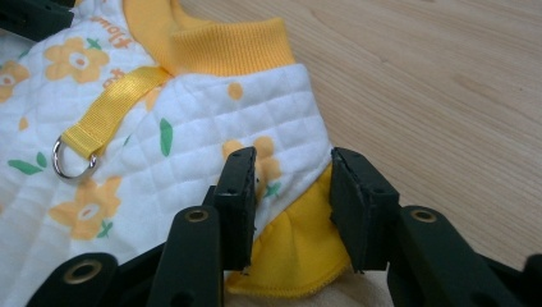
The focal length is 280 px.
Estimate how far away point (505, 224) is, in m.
0.103
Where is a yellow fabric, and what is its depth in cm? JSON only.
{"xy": [87, 137], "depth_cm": 11.9}
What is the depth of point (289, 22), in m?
0.168
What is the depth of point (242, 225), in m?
0.069
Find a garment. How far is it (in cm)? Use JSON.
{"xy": [234, 102], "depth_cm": 10.6}
